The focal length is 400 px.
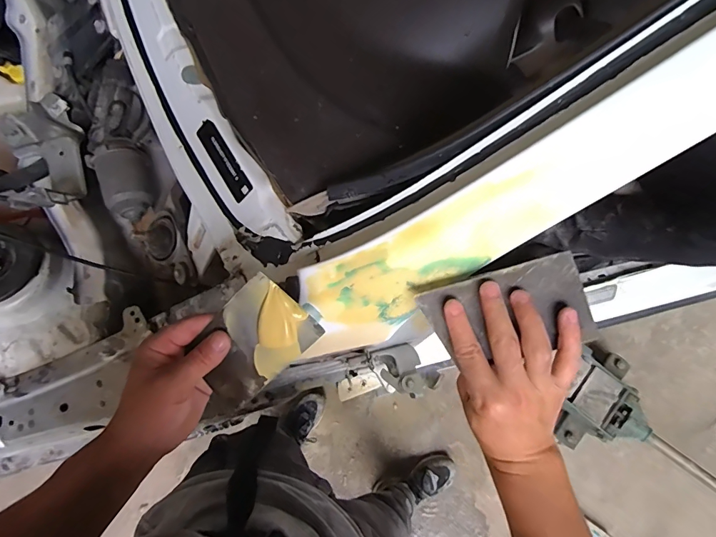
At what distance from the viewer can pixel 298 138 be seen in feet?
1.329

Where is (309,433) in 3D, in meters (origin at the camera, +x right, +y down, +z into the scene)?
(-0.150, 0.505, 1.235)

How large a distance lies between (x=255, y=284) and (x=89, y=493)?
211 mm

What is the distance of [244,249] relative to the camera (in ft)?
1.429

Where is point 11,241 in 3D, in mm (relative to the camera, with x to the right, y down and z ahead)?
(-424, -33, 486)

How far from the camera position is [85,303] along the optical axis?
1.728ft

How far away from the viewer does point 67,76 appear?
0.540 m

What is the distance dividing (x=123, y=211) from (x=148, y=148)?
95 millimetres

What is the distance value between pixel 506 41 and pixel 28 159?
60.7 centimetres

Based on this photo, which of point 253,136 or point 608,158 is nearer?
point 608,158

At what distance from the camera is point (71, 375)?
1.623 feet

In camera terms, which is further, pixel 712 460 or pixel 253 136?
pixel 712 460

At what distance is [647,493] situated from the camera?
4.064 ft

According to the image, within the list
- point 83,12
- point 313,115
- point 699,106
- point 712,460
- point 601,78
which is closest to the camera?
point 699,106

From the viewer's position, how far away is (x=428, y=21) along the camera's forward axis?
0.475 metres

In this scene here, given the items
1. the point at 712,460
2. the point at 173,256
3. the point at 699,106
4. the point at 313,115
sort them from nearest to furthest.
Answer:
the point at 699,106 < the point at 313,115 < the point at 173,256 < the point at 712,460

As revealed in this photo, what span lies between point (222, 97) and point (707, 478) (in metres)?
1.538

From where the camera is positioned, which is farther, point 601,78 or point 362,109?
point 362,109

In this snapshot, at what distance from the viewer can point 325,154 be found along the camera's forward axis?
0.401m

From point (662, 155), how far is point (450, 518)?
1245 millimetres

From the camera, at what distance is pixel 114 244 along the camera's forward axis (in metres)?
0.549

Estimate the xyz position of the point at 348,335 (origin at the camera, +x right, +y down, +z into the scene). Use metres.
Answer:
(-0.010, 0.067, 0.405)

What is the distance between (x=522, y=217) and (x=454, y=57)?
0.832 ft
